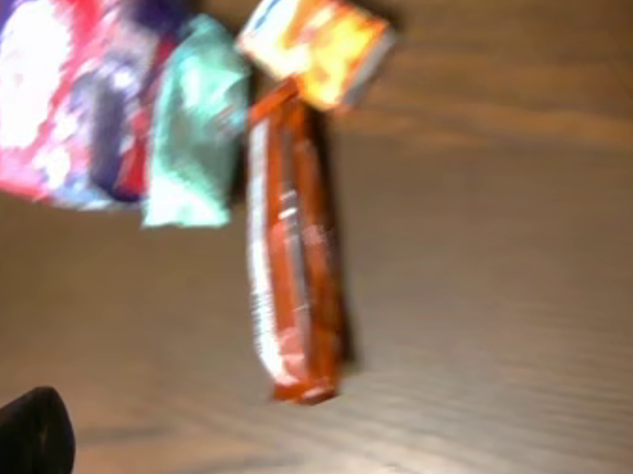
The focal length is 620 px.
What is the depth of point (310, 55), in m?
0.325
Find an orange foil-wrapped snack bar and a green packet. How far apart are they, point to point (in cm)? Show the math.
Orange foil-wrapped snack bar: at (316, 40), depth: about 32.4 cm
Green packet: at (199, 125), depth: about 34.6 cm
Difference across the image: about 8.0 cm
Depth difference = 34.6 - 32.4 = 2.2 cm
Total distance = sqrt(difference across the image^2 + depth difference^2) = sqrt(8.0^2 + 2.2^2) = 8.3 cm
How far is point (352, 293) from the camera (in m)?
0.335
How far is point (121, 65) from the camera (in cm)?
33.7
